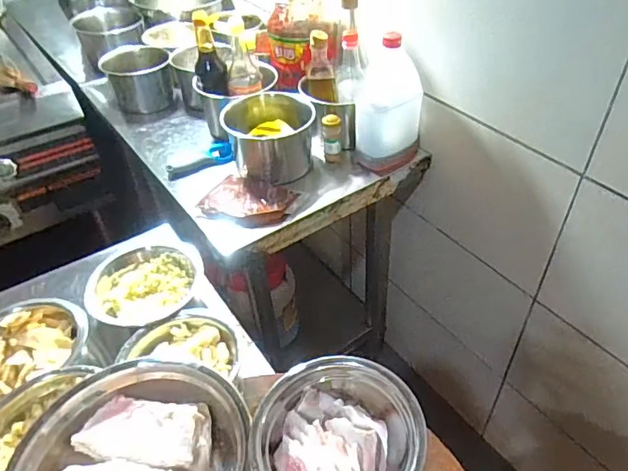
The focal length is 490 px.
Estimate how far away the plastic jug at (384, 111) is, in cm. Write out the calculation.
Endpoints: (396, 31), (382, 174)
Real span ≈ 28.4 cm
Apparent span = √((396 - 382)² + (174 - 31)²) = 144 px
Distance from the camera = focal length · real span / apparent span = 490 · 28.4 / 144 = 96.6 cm
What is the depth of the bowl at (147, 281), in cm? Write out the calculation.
Endpoints: (84, 303), (197, 268)
Real span ≈ 17.3 cm
Apparent span = √((197 - 84)² + (303 - 268)²) = 118 px
Distance from the camera = focal length · real span / apparent span = 490 · 17.3 / 118 = 71.8 cm
